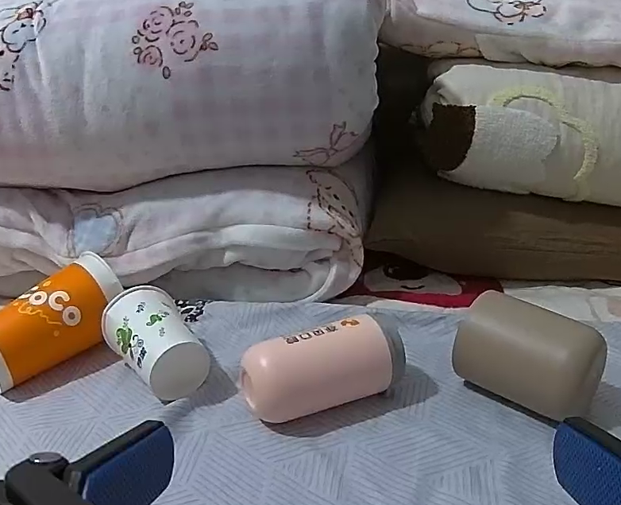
From the look of it, the pink cup located at column 322, row 368 is 16 inches from the camera.
Measured from the camera, the closer of the taupe cup located at column 528, row 356 and the point at column 33, row 297 is the taupe cup located at column 528, row 356.
The scene depth at the point at column 543, row 210 is 26 inches.
Looking at the point at column 475, row 258 and the point at column 131, row 314, the camera sits closer to the point at column 131, row 314.
